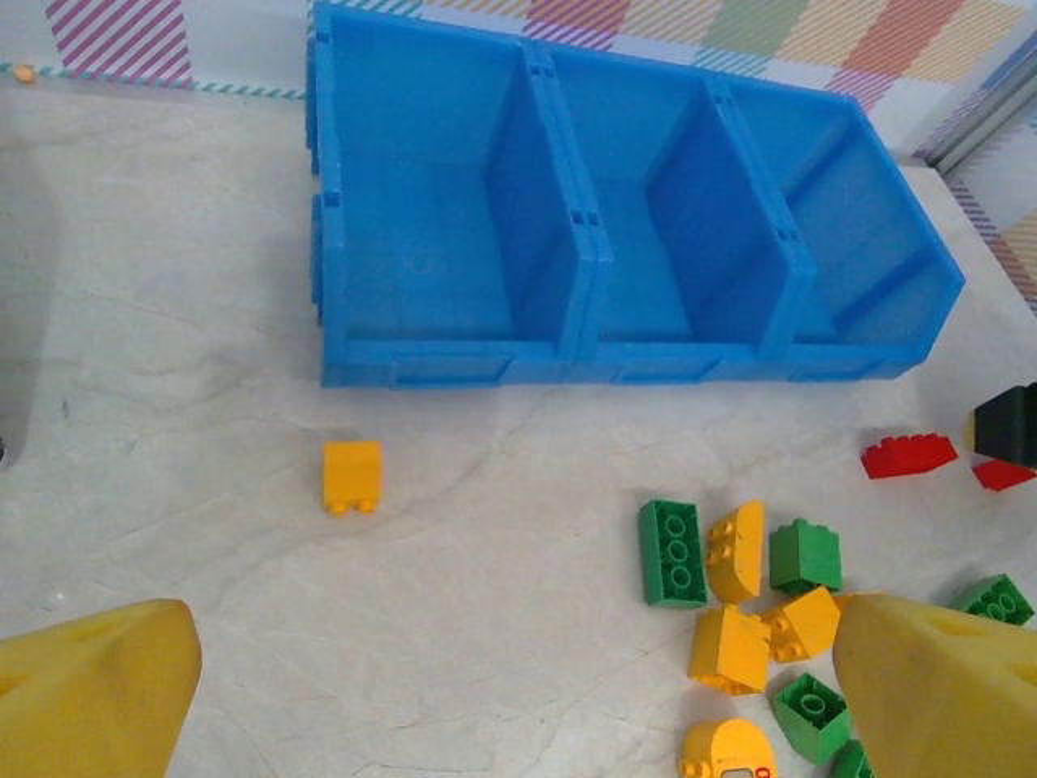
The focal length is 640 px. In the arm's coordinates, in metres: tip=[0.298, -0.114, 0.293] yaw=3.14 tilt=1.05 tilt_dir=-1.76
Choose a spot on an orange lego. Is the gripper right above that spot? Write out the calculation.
Orange lego: at (736, 535)
Where the gripper would land: (347, 745)
Offset right in the image ≈ 0.223 m
Offset up in the image ≈ 0.115 m
Image right, in the arm's axes = (cos(yaw), sin(yaw)) = (cos(3.14), sin(3.14)) = (-1.000, 0.002)
Image up, in the arm's axes = (-sin(yaw), cos(yaw)) = (-0.002, -1.000)
Move = offset right · image right + offset up · image up = 0.223 · (-1.000, 0.002) + 0.115 · (-0.002, -1.000) = (-0.223, -0.115) m
Goal = tip + move = (0.298, -0.114) + (-0.223, -0.115) = (0.075, -0.229) m
Length of the move = √((-0.223)² + (-0.115)²) = 0.251 m
Lined up (within 0.02 m)? 0.251 ≥ 0.02, so no
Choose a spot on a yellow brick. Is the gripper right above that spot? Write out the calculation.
Yellow brick: at (729, 647)
Where the gripper would land: (347, 745)
Offset right in the image ≈ 0.206 m
Offset up in the image ≈ 0.048 m
Image right, in the arm's axes = (cos(yaw), sin(yaw)) = (cos(3.14), sin(3.14)) = (-1.000, 0.002)
Image up, in the arm's axes = (-sin(yaw), cos(yaw)) = (-0.002, -1.000)
Move = offset right · image right + offset up · image up = 0.206 · (-1.000, 0.002) + 0.048 · (-0.002, -1.000) = (-0.206, -0.048) m
Goal = tip + move = (0.298, -0.114) + (-0.206, -0.048) = (0.092, -0.162) m
Length of the move = √((-0.206)² + (-0.048)²) = 0.212 m
Lined up (within 0.02 m)? 0.212 ≥ 0.02, so no
